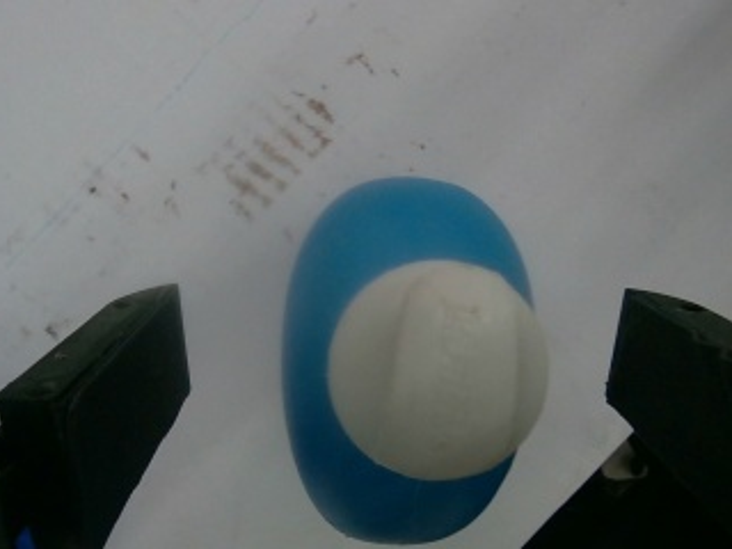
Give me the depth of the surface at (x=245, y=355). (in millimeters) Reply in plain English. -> From the viewpoint of this photo, the surface at (x=245, y=355) is 256 mm away.
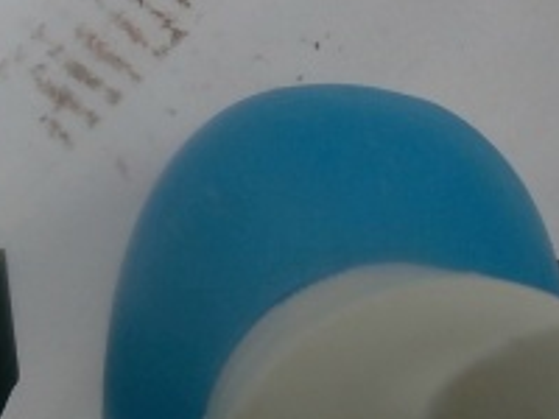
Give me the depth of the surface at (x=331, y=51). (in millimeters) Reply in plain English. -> From the viewpoint of this photo, the surface at (x=331, y=51) is 231 mm away.
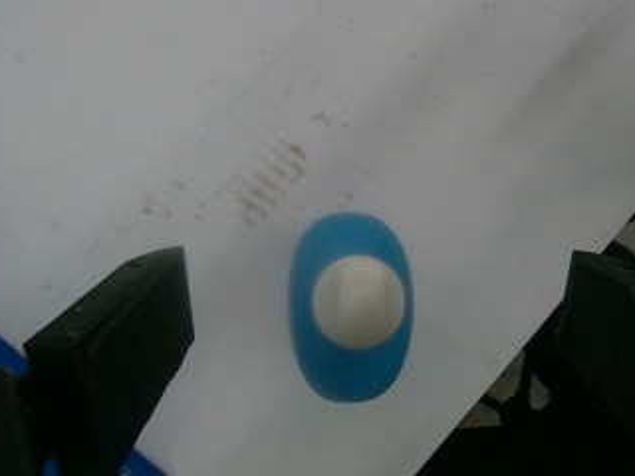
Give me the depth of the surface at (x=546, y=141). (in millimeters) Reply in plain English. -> From the viewpoint of this photo, the surface at (x=546, y=141) is 345 mm away.
